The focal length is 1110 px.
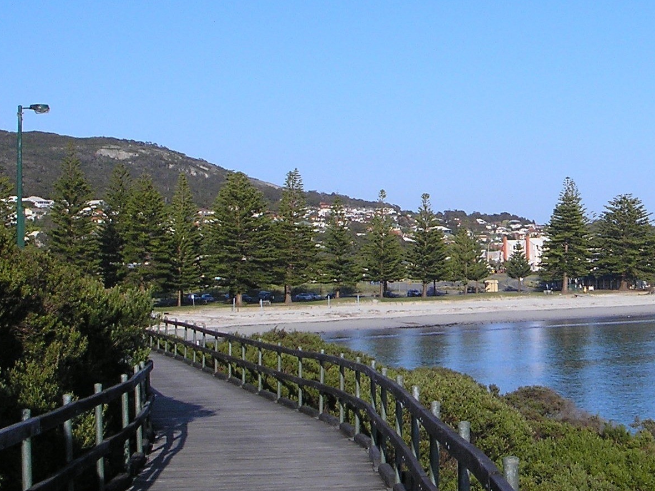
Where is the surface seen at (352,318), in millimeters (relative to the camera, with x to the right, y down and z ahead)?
(1822, 5123, 79134)

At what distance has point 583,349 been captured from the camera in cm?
5534

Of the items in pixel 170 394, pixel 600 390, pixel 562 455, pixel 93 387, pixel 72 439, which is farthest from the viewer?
pixel 600 390

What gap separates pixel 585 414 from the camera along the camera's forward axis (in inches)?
1192

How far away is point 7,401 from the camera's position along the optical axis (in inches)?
371

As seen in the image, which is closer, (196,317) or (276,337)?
(276,337)

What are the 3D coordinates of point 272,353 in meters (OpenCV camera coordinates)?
(-1.10, 2.23, 23.61)

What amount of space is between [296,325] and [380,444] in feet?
202

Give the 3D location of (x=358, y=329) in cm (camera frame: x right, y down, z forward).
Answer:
(205, 541, 7199)

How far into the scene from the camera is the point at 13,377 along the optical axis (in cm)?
1012

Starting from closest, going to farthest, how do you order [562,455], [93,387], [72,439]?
[72,439]
[93,387]
[562,455]

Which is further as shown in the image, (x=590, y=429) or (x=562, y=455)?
(x=590, y=429)

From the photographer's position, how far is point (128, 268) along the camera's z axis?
7664cm

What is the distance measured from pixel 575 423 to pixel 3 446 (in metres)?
21.4

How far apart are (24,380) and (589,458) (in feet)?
31.5

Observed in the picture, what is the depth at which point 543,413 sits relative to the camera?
27.6 m

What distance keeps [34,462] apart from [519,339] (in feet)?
181

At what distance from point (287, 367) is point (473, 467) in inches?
647

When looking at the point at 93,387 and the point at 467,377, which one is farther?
the point at 467,377

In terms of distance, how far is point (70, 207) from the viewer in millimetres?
74625

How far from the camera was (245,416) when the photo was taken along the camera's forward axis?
16902mm

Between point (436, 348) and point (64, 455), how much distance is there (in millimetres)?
49596

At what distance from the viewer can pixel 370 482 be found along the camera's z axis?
406 inches
